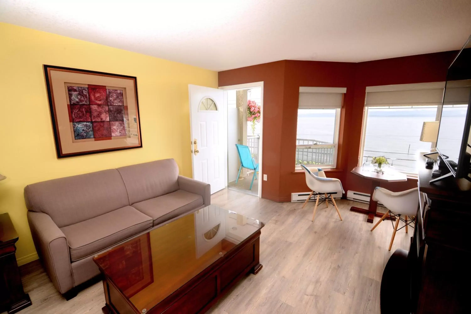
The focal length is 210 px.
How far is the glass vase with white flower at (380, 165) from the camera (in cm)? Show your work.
Opposite edges: (371, 163), (389, 163)
Real span: about 24.5 cm
Span in the image = 389 - 371 = 18 px
Distance = focal length * real span / span in the image = 210 * 24.5 / 18 = 285.8 cm
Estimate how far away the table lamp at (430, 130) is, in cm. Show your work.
Opposite edges: (429, 121), (429, 142)
Real span: about 27.4 cm
Span in the image = 142 - 121 = 21 px
Distance = focal length * real span / span in the image = 210 * 27.4 / 21 = 274.0 cm
